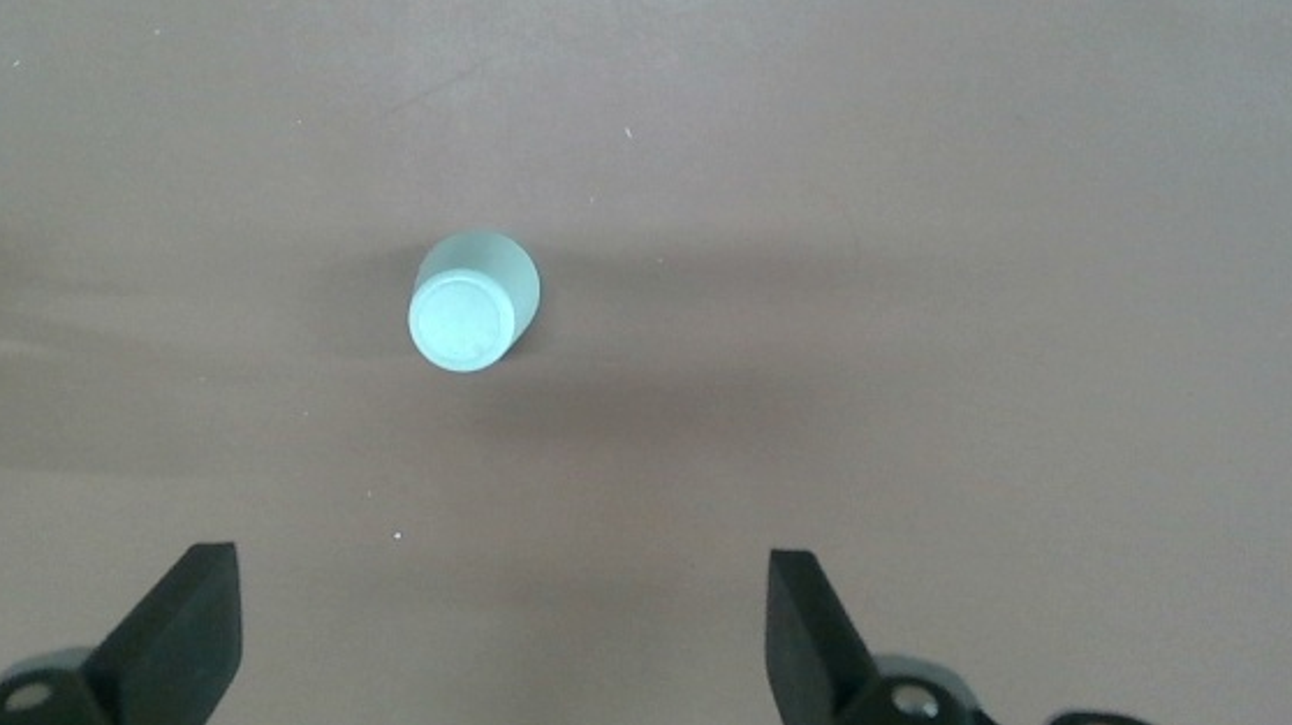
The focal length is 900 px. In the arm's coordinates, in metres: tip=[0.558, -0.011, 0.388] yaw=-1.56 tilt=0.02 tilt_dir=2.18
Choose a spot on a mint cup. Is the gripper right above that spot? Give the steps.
Mint cup: pixel (475, 302)
Spot straight below the gripper: (561, 259)
Error right in the image ≈ -0.043 m
Error up in the image ≈ -0.010 m
Image right, in the arm's axes = (cos(yaw), sin(yaw)) = (cos(-1.56), sin(-1.56)) = (0.011, -1.000)
Image up, in the arm's axes = (-sin(yaw), cos(yaw)) = (1.000, 0.011)
Move = error right × image right + error up × image up = -0.043 × (0.011, -1.000) + (-0.010) × (1.000, 0.011) = (-0.010, 0.043) m
Target = tip + move = (0.558, -0.011) + (-0.010, 0.043) = (0.548, 0.032) m
Distance to move = √((-0.010)² + 0.043²) = 0.044 m
Lined up (within 0.02 m)? 0.044 ≥ 0.02, so no
